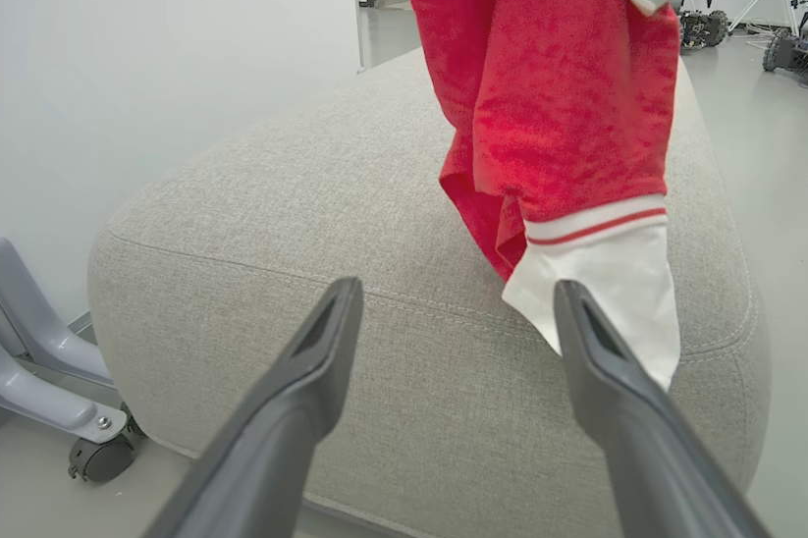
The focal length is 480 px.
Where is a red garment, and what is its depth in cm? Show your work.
Pixel: (550, 59)
Edge pixels: (443, 110), (675, 72)
Size in the image = sqrt((675 - 443)**2 + (110 - 72)**2) = 235 px
True size ~ 10.9 cm
Distance from the camera = focal length * true size / size in the image = 480 * 10.9 / 235 = 22.3 cm
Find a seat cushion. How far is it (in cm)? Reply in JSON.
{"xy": [458, 463], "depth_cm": 31.5}
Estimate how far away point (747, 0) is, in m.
2.714
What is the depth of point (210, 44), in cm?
78.9
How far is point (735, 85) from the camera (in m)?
1.942
